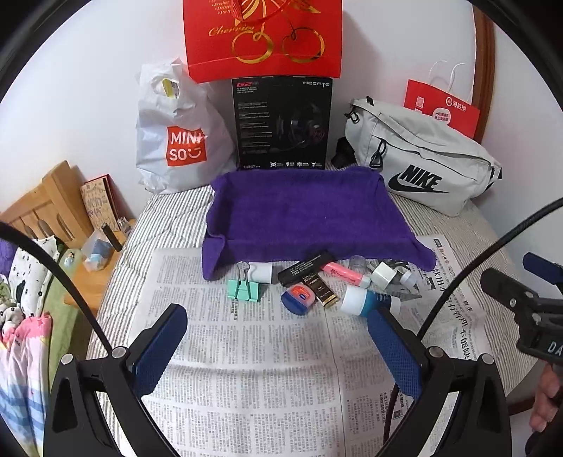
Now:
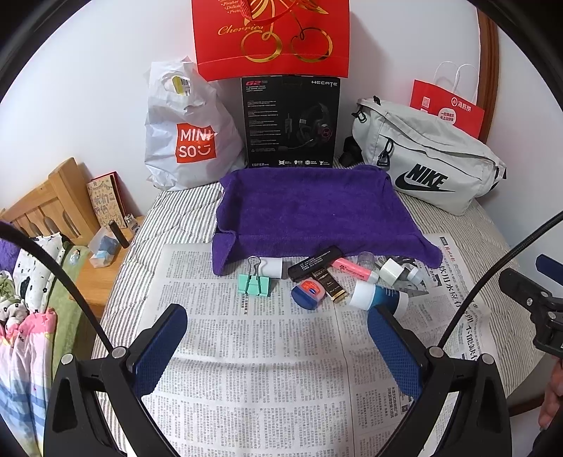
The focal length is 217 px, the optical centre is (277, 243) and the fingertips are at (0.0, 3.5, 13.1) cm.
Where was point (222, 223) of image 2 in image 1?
[212, 227]
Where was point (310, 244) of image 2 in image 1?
[300, 248]
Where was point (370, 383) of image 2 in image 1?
[361, 389]
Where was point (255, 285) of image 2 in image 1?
[245, 290]
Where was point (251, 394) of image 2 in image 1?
[241, 400]
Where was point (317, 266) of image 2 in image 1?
[307, 271]
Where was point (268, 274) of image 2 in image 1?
[258, 279]
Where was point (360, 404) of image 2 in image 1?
[351, 410]
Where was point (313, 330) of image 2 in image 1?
[303, 335]
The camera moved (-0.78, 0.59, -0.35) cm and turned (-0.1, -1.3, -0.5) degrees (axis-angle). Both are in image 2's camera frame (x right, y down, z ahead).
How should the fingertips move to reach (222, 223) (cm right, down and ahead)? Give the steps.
Match in image 1: (212, 227)
Lens distortion: small
Without the rotation = (212, 227) rotated by (0.1, 1.3, 0.5) degrees = (217, 226)
Disparity in x = 217 - 222 = -5 px, too small to triangulate
Estimated depth ≈ 32.9 cm
Right of the camera ≈ -8.6 cm
Down from the camera ≈ -3.1 cm
From the fingertips = (right, down, depth) - fingertips = (-8.6, -3.1, 32.9) - (0.0, 3.5, 13.1) = (-8.6, -6.6, 19.8) cm
If I closed now, would that point be between the fingertips? no
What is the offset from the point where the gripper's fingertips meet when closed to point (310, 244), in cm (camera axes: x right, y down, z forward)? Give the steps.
Match in image 1: (300, 248)
Lens distortion: small
Without the rotation = (300, 248) rotated by (0.1, 1.3, 0.5) degrees = (305, 248)
Disparity in x = 305 - 310 = -5 px, too small to triangulate
Estimated depth ≈ 30.7 cm
Right of the camera = (x - centre x) × depth / focal length = (310 - 277) × 30.7 / 217 = 4.7 cm
Down from the camera = (y - centre y) × depth / focal length = (244 - 243) × 30.7 / 217 = 0.1 cm
From the fingertips = (right, down, depth) - fingertips = (4.7, 0.1, 30.7) - (0.0, 3.5, 13.1) = (4.7, -3.4, 17.6) cm
If I closed now, would that point be between the fingertips? no
